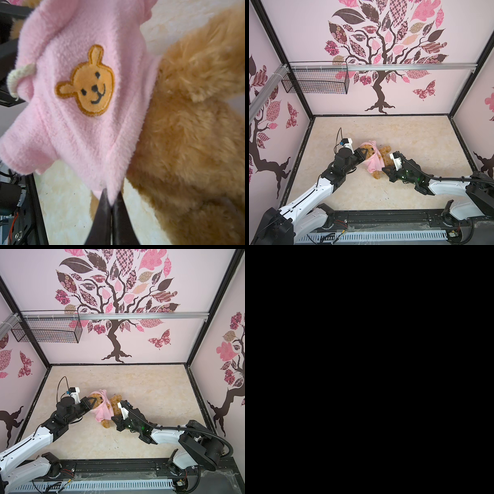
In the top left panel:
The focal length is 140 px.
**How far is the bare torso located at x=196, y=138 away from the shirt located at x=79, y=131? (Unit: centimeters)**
6.9 centimetres

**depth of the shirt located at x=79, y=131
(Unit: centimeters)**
8.1 centimetres

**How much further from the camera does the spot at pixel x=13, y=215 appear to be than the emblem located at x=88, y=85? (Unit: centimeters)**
24.1 centimetres

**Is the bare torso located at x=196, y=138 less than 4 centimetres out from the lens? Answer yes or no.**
no

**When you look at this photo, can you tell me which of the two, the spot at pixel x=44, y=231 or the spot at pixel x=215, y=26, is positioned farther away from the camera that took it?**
the spot at pixel x=44, y=231

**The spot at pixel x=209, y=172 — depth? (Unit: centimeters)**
8.8 centimetres

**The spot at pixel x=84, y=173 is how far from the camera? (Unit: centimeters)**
8.8 centimetres

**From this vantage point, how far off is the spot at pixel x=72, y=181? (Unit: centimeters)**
28.6 centimetres

